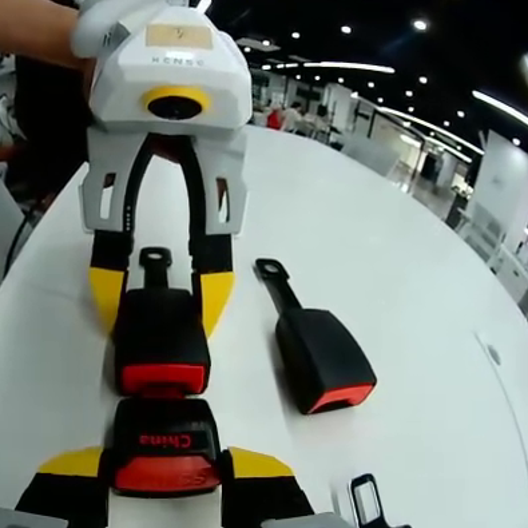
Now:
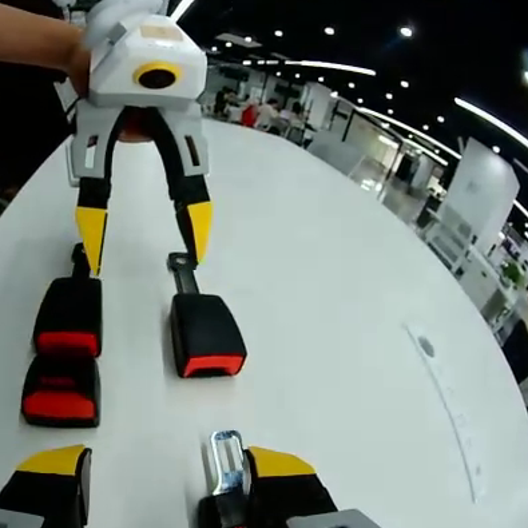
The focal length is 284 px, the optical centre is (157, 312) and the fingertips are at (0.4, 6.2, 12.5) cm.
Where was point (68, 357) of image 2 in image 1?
[170, 398]
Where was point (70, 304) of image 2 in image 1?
[157, 326]
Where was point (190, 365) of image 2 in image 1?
[321, 401]
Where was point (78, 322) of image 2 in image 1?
[173, 351]
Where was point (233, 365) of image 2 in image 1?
[359, 395]
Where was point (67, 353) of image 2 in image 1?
[166, 391]
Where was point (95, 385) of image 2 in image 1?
[214, 436]
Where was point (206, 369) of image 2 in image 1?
[333, 402]
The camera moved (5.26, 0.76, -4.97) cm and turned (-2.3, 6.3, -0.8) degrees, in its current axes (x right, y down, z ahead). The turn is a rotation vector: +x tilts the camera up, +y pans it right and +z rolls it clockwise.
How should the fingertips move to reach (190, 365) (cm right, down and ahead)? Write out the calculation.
In image 1: (321, 401)
Lens distortion: too large to triangulate
Depth by eye ≈ 19.8 cm
Right of the camera = (x − centre x) × depth ÷ focal length = (190 − 157) × 19.8 ÷ 284 = 2.3 cm
Down from the camera = (y − centre y) × depth ÷ focal length = (365 − 312) × 19.8 ÷ 284 = 3.7 cm
Offset = (right, down, depth) − fingertips = (2.3, 3.7, 19.8) − (0.4, 6.2, 12.5) = (1.9, -2.5, 7.3) cm
Between the fingers? no
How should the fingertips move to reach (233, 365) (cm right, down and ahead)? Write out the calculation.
In image 1: (359, 395)
Lens distortion: too large to triangulate
Depth by eye ≈ 20.4 cm
Right of the camera ≈ 5.6 cm
Down from the camera ≈ 4.0 cm
Offset = (right, down, depth) − fingertips = (5.6, 4.0, 20.4) − (0.4, 6.2, 12.5) = (5.2, -2.2, 7.9) cm
Between the fingers? no
